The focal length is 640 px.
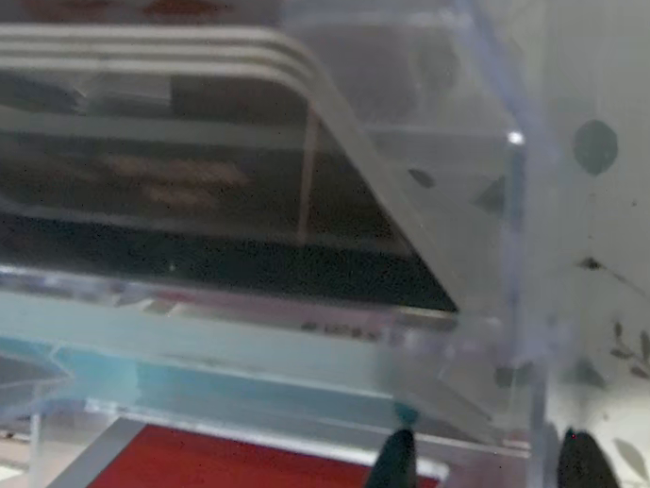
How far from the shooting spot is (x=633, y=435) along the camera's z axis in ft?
0.40

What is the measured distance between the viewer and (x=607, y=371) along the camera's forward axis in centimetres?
12.3

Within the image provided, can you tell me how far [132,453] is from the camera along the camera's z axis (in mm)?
143

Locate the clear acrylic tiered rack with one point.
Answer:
(495, 102)

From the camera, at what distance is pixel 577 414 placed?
12.7 cm
